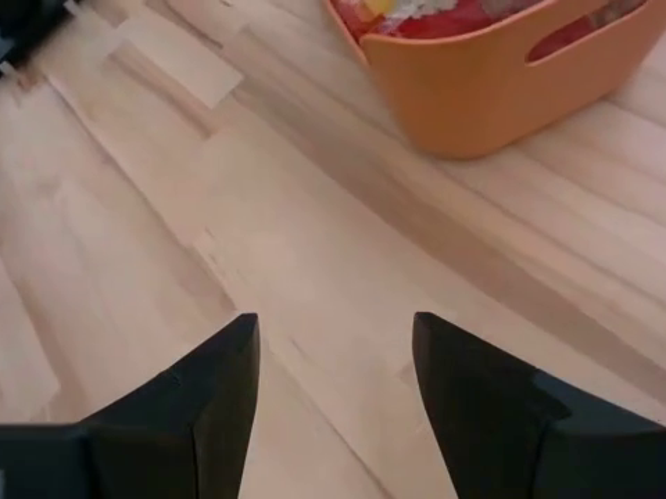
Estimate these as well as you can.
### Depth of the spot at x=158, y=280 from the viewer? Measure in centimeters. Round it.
33 centimeters, roughly.

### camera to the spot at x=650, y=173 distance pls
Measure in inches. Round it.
It's 10 inches away.

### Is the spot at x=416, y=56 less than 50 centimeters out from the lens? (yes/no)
Yes.

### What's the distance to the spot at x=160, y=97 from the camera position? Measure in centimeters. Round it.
42 centimeters from the camera.

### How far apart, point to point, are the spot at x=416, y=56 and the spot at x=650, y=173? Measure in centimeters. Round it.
Around 16 centimeters, point to point.

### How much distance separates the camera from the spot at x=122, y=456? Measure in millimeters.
It's about 38 millimeters away.

